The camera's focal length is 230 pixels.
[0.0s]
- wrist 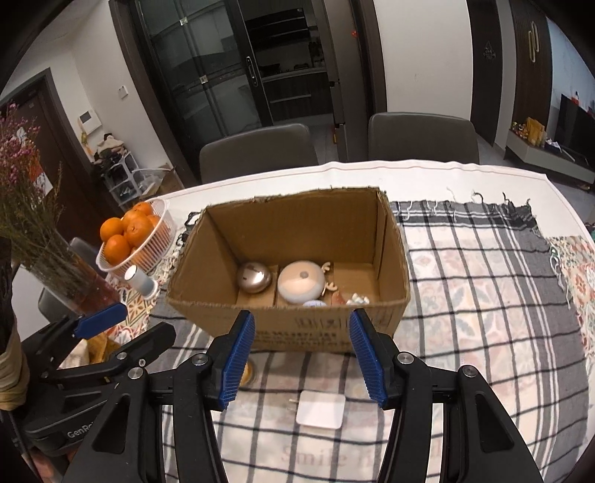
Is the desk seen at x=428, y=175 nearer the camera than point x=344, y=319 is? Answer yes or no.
No

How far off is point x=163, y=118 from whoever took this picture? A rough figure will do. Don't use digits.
One hundred twenty-two centimetres

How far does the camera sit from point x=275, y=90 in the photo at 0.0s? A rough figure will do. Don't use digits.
Two hundred fifty-six centimetres

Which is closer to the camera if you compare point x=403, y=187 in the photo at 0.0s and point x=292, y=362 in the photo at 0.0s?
Point x=292, y=362 in the photo at 0.0s

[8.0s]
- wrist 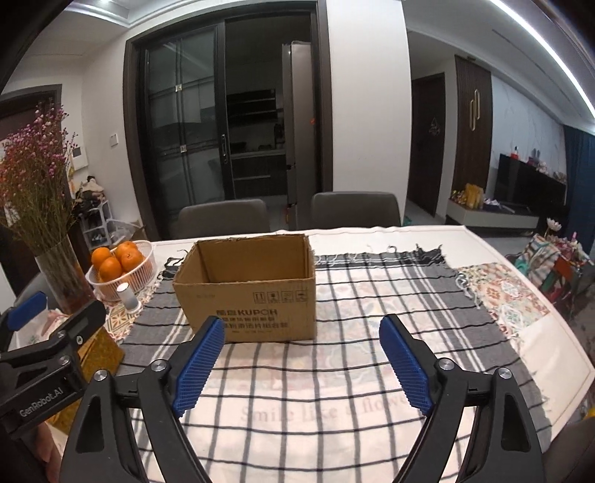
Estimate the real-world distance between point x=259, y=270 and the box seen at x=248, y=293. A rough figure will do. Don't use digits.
Sixteen centimetres

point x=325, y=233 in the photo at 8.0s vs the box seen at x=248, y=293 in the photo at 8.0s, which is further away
Point x=325, y=233 in the photo at 8.0s

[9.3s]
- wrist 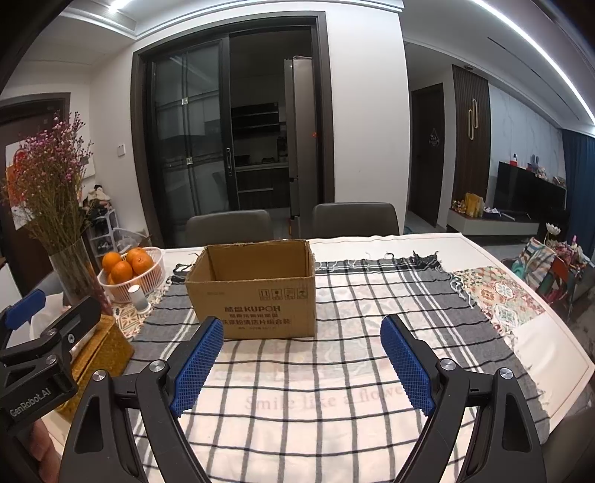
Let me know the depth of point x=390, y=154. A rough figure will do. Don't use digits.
One hundred forty-six centimetres

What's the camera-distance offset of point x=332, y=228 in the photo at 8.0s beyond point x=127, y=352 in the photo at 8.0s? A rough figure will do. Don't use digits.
Fifty-one centimetres

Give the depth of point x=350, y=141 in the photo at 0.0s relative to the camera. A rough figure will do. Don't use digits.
One hundred fifty-one centimetres

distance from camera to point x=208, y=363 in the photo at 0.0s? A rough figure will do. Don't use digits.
Seven centimetres

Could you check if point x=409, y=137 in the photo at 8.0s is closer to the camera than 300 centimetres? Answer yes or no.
Yes

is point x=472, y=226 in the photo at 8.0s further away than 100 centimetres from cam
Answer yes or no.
Yes

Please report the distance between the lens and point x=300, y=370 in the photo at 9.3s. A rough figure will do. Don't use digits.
Thirty-seven centimetres

